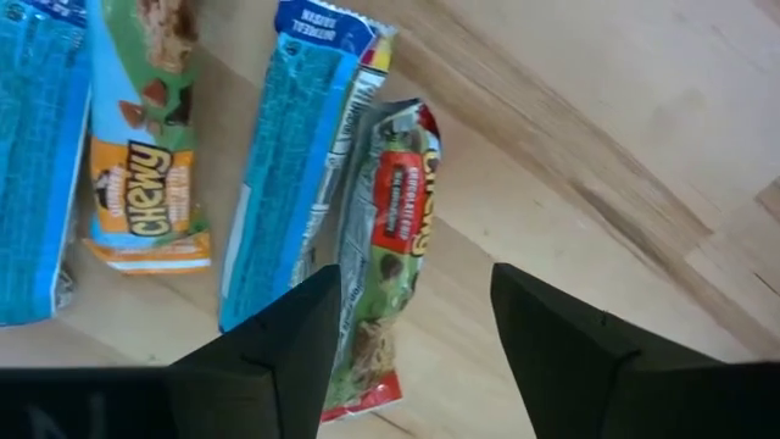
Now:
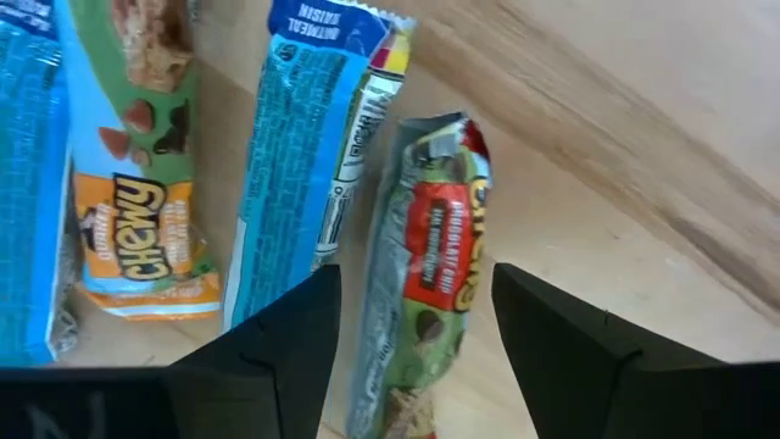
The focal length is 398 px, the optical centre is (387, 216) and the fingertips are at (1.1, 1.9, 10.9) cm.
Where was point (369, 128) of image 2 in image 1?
[358, 112]
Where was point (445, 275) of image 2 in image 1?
[404, 225]
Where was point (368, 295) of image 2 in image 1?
[341, 249]
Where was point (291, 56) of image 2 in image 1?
[296, 51]
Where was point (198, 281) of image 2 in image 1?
[191, 239]
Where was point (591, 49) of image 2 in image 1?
[520, 54]
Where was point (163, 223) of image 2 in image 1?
[169, 185]
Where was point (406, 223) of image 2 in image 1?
[373, 184]
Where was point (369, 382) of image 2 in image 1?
[342, 321]
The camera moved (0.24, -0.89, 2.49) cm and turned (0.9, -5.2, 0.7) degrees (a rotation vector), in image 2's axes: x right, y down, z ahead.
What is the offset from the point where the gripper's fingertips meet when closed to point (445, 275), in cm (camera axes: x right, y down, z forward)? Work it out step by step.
Same point in image 1: (404, 225)
Lens distortion: small
With the camera's turn undone = (404, 225) rotated by (-0.9, 5.2, -0.7) degrees = (441, 231)
Shift in y = 231 - 275 = -44 px
Pixels from centre = 231 - 216 = 15 px
Depth = (focal length · move down - pixels from centre · move ahead) / shift = (398 · (-0.89) - 15 · 2.49) / (-44) = (-354.22 - 37.35) / (-44) = -391.57 / (-44) = 8.9 cm
Right of the camera = (x - centre x) · depth / focal length = (445 - 387) · 8.9 / 398 = 1.3 cm
Down from the camera = (y - centre y) · depth / focal length = (275 - 216) · 8.9 / 398 = 1.3 cm
Offset = (right, down, depth) - fingertips = (1.3, 1.3, 8.9) - (1.1, 1.9, 10.9) = (0.2, -0.6, -2.0) cm
Between the fingers? maybe
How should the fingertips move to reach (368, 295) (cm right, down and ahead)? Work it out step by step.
Same point in image 1: (341, 249)
Lens distortion: small
With the camera's turn undone = (341, 249) rotated by (-0.9, 5.2, -0.7) degrees = (378, 255)
Shift in y = 255 - 295 = -40 px
Pixels from centre = 255 - 216 = 39 px
Depth = (focal length · move down - pixels from centre · move ahead) / shift = (398 · (-0.89) - 39 · 2.49) / (-40) = (-354.22 - 97.11) / (-40) = -451.33 / (-40) = 11.3 cm
Right of the camera = (x - centre x) · depth / focal length = (368 - 387) · 11.3 / 398 = -0.5 cm
Down from the camera = (y - centre y) · depth / focal length = (295 - 216) · 11.3 / 398 = 2.2 cm
Offset = (right, down, depth) - fingertips = (-0.5, 2.2, 11.3) - (1.1, 1.9, 10.9) = (-1.6, 0.3, 0.4) cm
Between the fingers? yes
